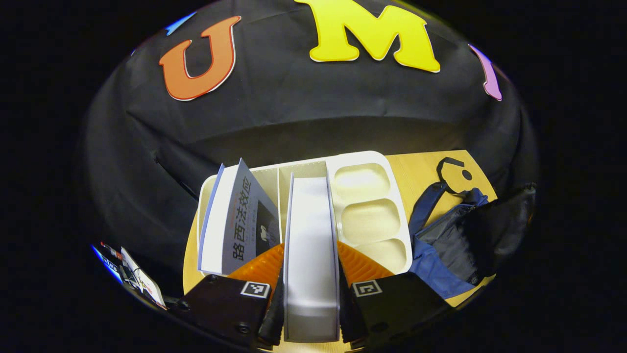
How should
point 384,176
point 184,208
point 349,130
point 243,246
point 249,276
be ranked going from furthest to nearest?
point 184,208, point 349,130, point 384,176, point 243,246, point 249,276

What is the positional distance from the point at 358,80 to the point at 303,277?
0.417 metres

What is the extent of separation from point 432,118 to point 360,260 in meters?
0.503

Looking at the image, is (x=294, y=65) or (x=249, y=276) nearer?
(x=249, y=276)

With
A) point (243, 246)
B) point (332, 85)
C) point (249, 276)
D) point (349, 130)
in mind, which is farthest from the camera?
point (349, 130)

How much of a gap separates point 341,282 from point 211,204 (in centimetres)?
15.9

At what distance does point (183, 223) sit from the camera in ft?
1.882

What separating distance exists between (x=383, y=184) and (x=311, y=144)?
0.272 meters

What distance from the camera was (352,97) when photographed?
32.6 centimetres

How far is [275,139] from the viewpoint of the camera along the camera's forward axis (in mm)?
420

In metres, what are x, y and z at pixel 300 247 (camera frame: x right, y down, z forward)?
(-0.009, 0.060, 0.109)

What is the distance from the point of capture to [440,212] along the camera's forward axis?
30.8cm

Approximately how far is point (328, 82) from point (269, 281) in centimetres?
40.6

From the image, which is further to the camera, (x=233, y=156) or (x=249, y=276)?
(x=233, y=156)

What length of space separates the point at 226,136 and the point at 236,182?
31.7 cm

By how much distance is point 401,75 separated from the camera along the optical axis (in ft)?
0.852

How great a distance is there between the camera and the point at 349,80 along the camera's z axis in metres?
0.294

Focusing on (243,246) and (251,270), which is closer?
(251,270)

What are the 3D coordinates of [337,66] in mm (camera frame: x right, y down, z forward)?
(58, -294, 266)

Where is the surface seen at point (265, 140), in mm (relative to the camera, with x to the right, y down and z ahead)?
(-136, -123, 421)

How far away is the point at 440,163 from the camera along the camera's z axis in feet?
1.401

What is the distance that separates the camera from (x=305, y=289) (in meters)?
0.080

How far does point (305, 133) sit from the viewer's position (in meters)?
0.406
